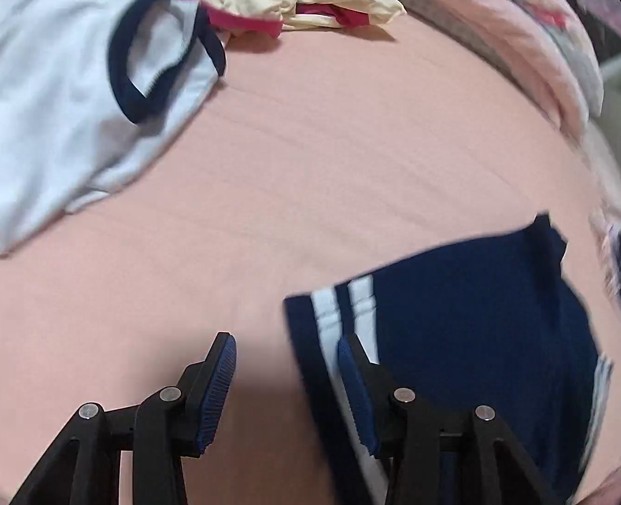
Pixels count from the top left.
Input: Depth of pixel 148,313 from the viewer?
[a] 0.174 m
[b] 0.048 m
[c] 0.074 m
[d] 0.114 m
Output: d
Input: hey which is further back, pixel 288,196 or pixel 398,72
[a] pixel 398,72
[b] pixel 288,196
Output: a
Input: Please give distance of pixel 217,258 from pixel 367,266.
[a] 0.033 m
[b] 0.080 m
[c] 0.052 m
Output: b
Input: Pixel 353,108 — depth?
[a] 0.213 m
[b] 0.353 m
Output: a
